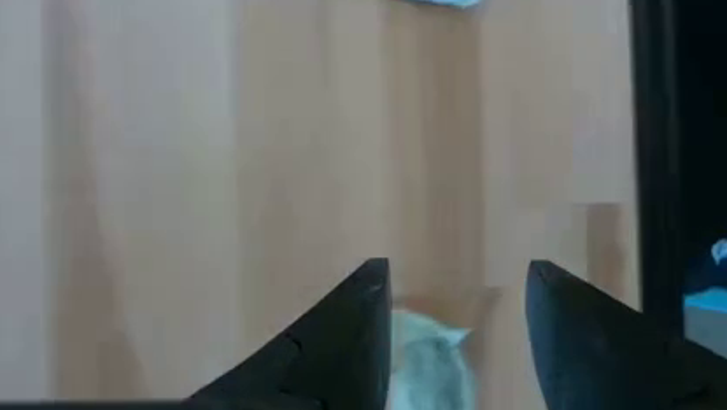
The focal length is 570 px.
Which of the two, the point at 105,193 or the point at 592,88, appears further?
the point at 592,88

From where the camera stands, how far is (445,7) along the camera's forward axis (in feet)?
0.583

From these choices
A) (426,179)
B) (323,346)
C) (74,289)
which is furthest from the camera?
(426,179)

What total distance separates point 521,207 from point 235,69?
0.329 ft

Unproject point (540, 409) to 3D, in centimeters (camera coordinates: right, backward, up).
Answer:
(6.0, -19.1, -6.9)

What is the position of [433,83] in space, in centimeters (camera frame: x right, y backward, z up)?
(2.2, -17.8, 3.9)

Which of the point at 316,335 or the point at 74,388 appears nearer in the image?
the point at 316,335

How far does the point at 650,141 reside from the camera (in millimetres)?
201

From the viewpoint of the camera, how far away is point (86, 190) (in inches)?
6.00

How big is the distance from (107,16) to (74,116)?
28mm

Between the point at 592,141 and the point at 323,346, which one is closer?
the point at 323,346

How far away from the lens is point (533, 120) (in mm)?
188

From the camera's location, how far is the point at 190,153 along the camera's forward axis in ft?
0.521

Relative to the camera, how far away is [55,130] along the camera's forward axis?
0.150 metres

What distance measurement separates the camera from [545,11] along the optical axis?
0.188 m

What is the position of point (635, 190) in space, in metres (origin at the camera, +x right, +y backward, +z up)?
(0.099, -0.200, 0.005)

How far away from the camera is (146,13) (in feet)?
0.509

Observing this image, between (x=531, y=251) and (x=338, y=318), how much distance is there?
123 millimetres

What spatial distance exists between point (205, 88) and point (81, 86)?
0.100 ft

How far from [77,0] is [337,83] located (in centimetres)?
7.1

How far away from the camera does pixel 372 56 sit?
0.172m

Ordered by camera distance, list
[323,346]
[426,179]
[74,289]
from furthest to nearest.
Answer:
[426,179] → [74,289] → [323,346]
